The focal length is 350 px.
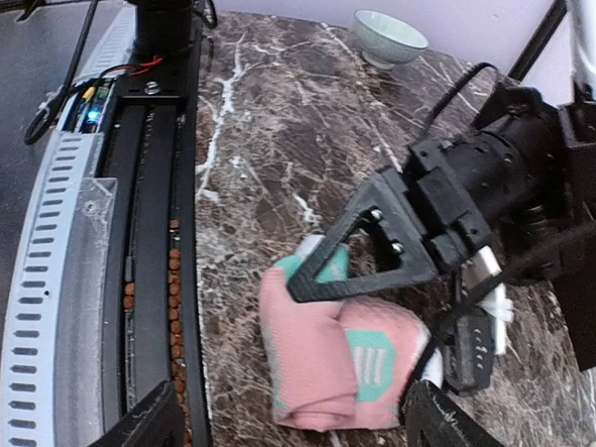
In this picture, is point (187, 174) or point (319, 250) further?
point (187, 174)

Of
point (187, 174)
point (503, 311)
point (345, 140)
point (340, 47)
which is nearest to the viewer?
point (503, 311)

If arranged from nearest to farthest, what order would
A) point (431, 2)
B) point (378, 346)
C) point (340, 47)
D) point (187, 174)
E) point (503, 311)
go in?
point (503, 311) → point (378, 346) → point (187, 174) → point (340, 47) → point (431, 2)

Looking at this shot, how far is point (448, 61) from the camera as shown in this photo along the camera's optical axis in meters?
0.562

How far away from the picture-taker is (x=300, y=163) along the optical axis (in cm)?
29.2

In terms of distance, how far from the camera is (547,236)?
7.72 inches

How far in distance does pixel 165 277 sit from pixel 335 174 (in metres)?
0.165

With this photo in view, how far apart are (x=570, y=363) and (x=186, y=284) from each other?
1.135 ft

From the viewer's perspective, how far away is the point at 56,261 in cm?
18.5

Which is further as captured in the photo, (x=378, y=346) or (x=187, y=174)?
(x=187, y=174)

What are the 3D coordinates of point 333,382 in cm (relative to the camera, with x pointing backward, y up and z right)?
(-17.0, -8.5, 1.9)

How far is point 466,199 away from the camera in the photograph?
15.4 centimetres

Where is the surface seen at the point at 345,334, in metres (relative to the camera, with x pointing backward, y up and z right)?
(-0.190, -0.063, 0.027)

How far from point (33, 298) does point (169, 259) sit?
0.313 ft

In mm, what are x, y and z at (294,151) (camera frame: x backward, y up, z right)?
(-300, 63, -3)

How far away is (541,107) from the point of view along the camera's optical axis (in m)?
0.189

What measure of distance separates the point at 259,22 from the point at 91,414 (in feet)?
1.657

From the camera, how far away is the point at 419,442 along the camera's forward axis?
85 mm

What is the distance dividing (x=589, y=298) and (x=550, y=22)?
2.252 feet

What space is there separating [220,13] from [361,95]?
25.8cm

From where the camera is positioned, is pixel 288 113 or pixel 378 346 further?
pixel 288 113

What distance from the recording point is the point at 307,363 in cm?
17.5

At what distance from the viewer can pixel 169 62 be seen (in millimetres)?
321
